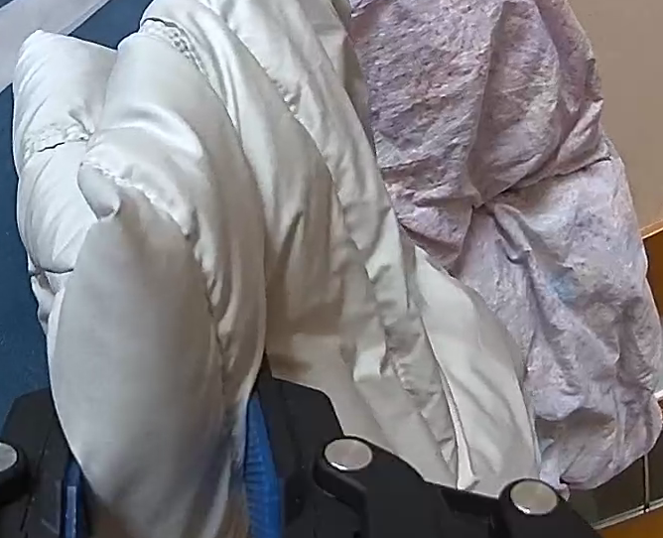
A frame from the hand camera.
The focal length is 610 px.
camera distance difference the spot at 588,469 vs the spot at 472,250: 21.2cm
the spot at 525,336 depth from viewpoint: 67.6cm
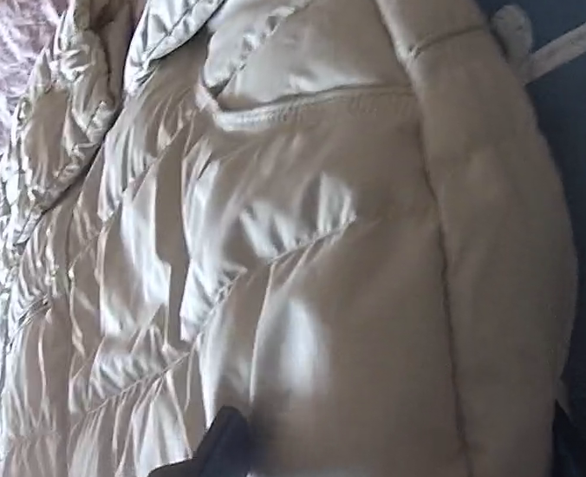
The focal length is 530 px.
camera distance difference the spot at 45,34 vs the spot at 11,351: 17.1cm
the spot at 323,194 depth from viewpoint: 11.9cm
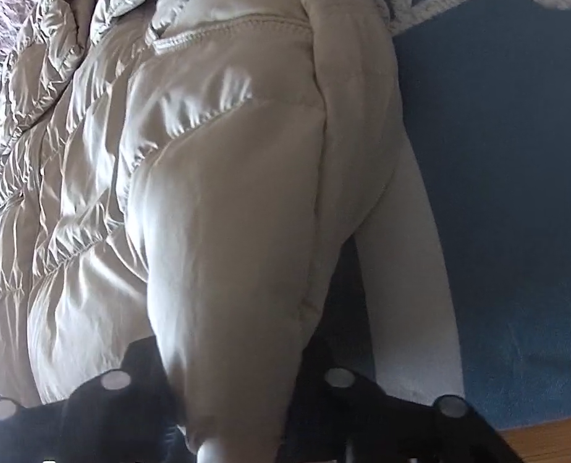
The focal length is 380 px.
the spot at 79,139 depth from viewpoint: 21.9cm
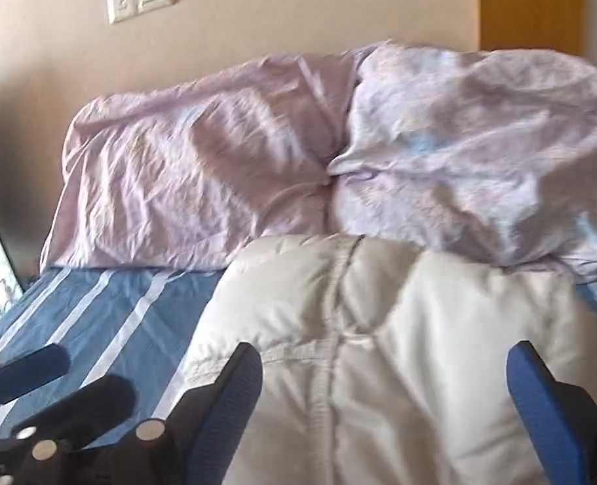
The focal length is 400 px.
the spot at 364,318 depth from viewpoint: 19.8cm
